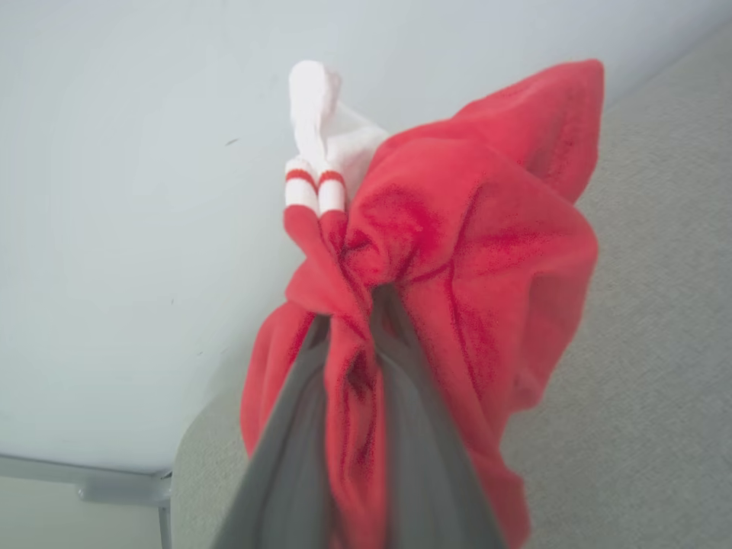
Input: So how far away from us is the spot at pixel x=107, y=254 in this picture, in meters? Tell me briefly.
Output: Approximately 0.442 metres.
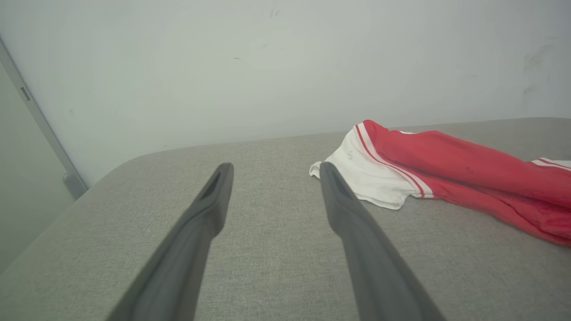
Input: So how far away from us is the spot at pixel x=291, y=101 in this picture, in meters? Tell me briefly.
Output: Approximately 0.626 metres.
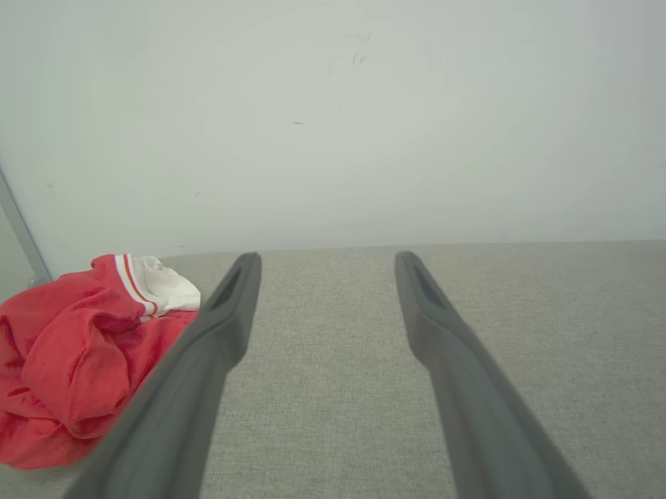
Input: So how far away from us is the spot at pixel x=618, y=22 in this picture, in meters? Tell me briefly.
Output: Approximately 0.476 metres.
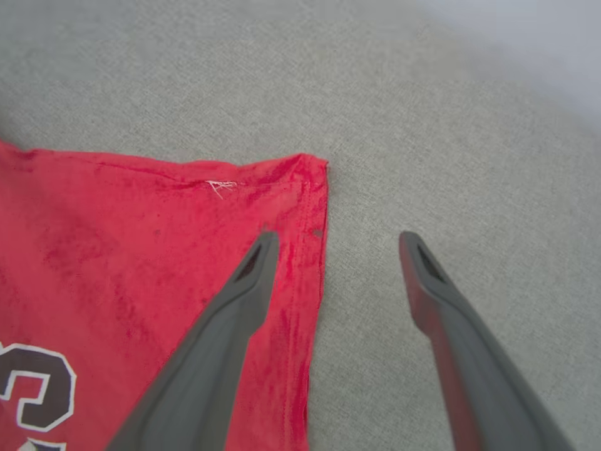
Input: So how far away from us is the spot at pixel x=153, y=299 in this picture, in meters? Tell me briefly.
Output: Approximately 0.212 metres.
